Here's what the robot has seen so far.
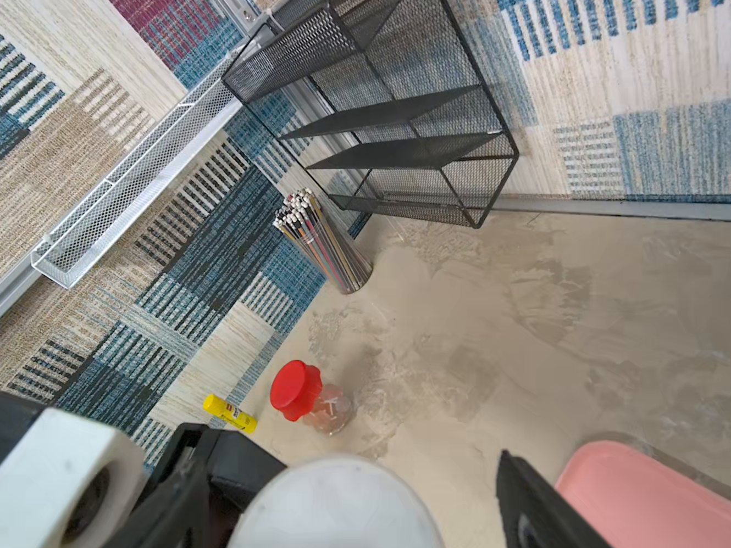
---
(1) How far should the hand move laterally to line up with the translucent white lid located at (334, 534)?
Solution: left 5 mm
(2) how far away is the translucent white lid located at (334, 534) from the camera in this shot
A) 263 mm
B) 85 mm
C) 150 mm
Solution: B
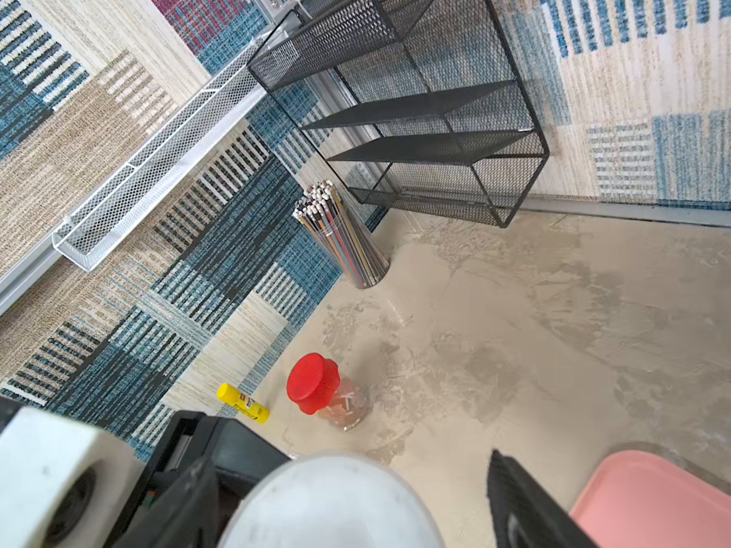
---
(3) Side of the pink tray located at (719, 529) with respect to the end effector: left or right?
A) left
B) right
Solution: B
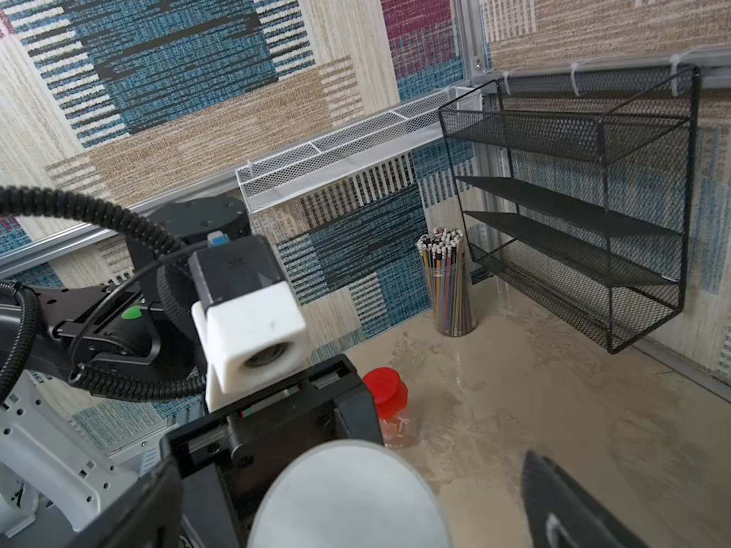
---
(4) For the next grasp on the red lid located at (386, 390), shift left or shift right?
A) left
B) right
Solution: B
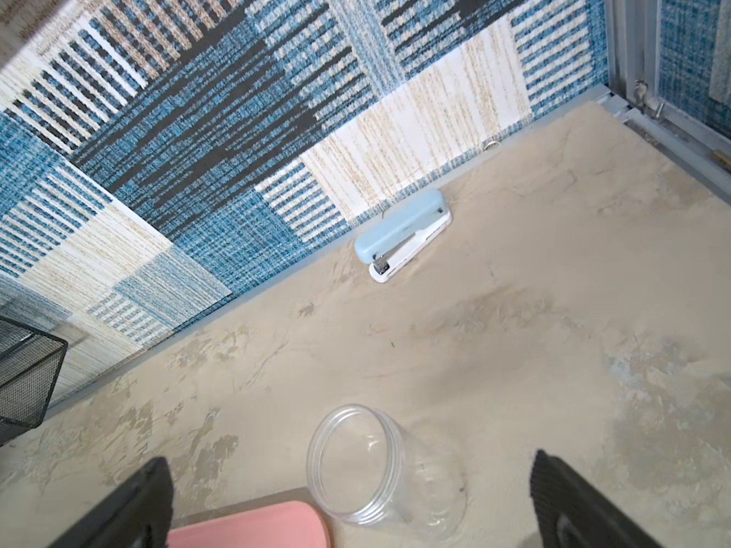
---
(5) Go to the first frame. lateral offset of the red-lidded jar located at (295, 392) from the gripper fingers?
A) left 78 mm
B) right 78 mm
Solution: A
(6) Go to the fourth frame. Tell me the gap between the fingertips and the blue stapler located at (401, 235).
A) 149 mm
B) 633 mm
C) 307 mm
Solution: C
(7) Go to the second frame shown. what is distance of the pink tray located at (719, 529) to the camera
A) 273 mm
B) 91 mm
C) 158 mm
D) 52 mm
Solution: A
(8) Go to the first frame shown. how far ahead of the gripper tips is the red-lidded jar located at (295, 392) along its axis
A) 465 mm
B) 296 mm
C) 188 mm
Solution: B
